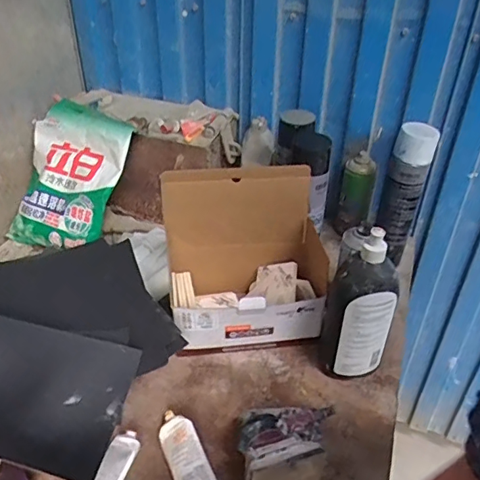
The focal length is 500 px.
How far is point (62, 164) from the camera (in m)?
0.919
